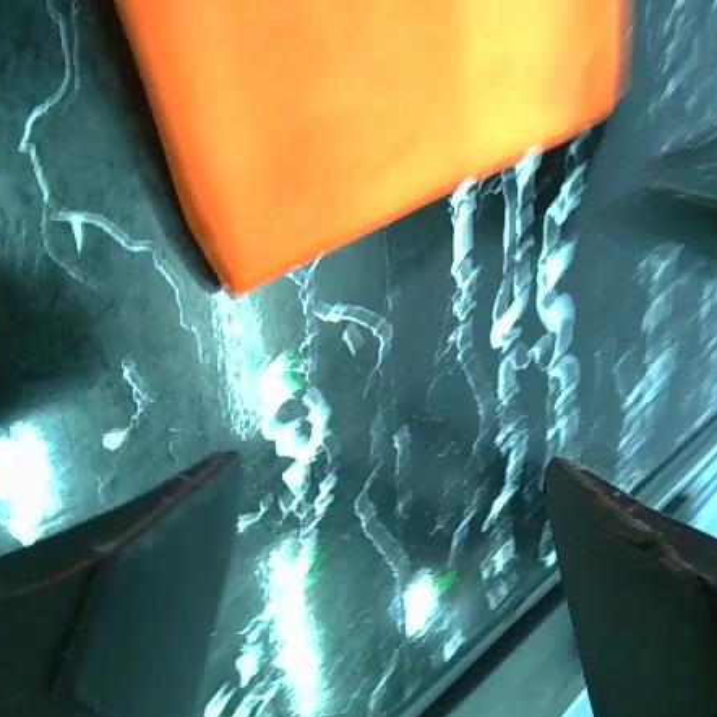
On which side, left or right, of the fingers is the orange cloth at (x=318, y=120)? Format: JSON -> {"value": "left"}
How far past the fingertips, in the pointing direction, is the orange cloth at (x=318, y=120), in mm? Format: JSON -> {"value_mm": 94}
